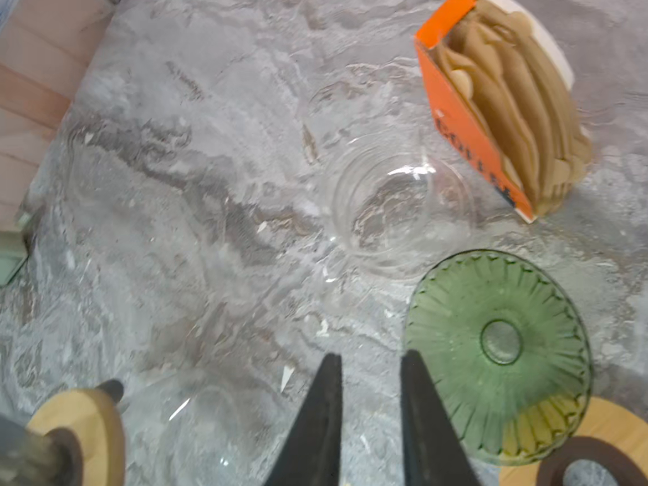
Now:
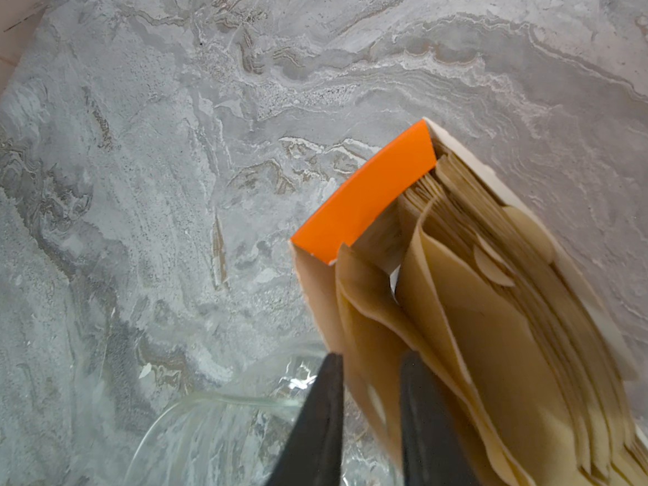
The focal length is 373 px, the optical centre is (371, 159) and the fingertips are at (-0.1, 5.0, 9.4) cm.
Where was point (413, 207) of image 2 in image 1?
[466, 25]
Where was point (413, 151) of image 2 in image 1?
out of view
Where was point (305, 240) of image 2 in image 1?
[422, 37]
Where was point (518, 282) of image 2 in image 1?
[519, 45]
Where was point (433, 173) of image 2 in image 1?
[474, 9]
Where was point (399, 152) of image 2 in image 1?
[455, 1]
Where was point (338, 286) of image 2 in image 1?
[442, 54]
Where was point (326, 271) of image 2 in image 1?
[431, 51]
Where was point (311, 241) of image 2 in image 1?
[422, 37]
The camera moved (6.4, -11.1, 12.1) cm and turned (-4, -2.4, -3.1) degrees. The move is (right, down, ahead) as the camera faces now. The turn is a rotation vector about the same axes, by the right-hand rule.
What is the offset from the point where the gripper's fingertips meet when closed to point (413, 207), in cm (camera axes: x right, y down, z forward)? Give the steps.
Match in image 1: (466, 25)
Lens distortion: small, but non-square pixels can throw off triangulation
Depth by eye ~ 11.7 cm
Right of the camera = (x - centre x) * depth / focal length = (413 - 371) * 11.7 / 373 = 1.3 cm
Down from the camera = (y - centre y) * depth / focal length = (207 - 159) * 11.7 / 373 = 1.5 cm
Offset = (right, down, depth) - fingertips = (1.3, 1.5, 11.7) - (-0.1, 5.0, 9.4) = (1.4, -3.5, 2.3) cm
Would closing now pinch that exact spot? no
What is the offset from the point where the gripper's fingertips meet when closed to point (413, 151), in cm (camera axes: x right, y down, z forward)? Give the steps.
Match in image 1: out of view, so can't triangulate
Depth by eye ~ 11.3 cm
Right of the camera = (x - centre x) * depth / focal length = (413 - 371) * 11.3 / 373 = 1.3 cm
Down from the camera = (y - centre y) * depth / focal length = (151 - 159) * 11.3 / 373 = -0.2 cm
Offset = (right, down, depth) - fingertips = (1.3, -0.2, 11.3) - (-0.1, 5.0, 9.4) = (1.4, -5.2, 1.9) cm
Would closing now pinch that exact spot? no
